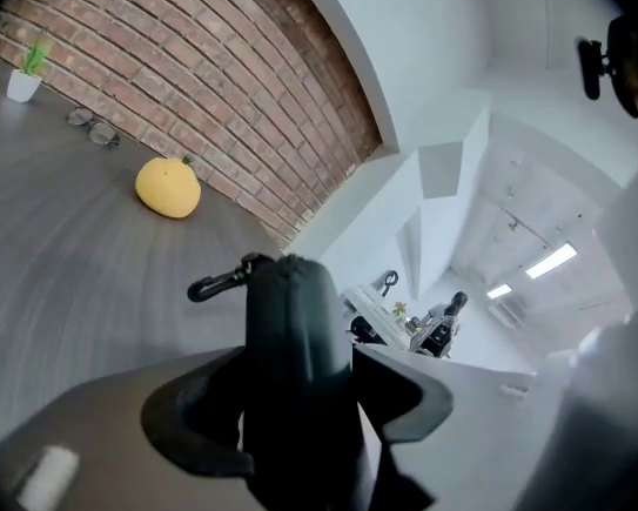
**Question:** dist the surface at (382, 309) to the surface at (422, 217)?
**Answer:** about 76.5 cm

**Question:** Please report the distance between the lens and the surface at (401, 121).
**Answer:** about 62.2 cm

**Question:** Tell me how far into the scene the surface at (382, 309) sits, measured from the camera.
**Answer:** about 121.0 cm

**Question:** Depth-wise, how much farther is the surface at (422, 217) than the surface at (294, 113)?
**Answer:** about 76.3 cm

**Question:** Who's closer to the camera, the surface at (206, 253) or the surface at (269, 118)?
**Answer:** the surface at (206, 253)

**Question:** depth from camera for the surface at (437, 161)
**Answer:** about 73.0 cm

